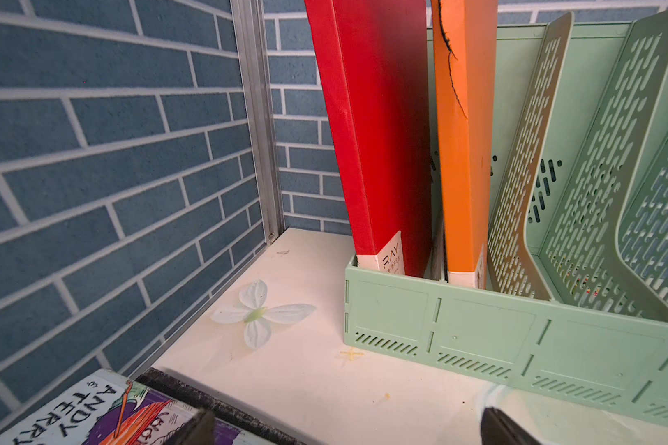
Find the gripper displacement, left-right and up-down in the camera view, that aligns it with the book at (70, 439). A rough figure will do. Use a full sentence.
Lining the jaws up with the book at (70, 439) requires a translation of 17 centimeters left and 8 centimeters down.
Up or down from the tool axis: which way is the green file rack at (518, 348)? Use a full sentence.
In the gripper's own frame, the vertical direction toward the green file rack at (518, 348) is down.
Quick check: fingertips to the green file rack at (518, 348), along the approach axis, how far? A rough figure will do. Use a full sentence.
The approach depth from the fingertips to the green file rack at (518, 348) is about 11 centimeters.
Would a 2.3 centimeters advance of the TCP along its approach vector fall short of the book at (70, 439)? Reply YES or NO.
YES
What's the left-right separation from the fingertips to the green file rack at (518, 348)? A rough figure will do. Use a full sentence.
The lateral offset of the green file rack at (518, 348) from the gripper fingertips is 14 centimeters right.
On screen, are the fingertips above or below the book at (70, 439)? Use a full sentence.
In the image, the fingertips are above the book at (70, 439).
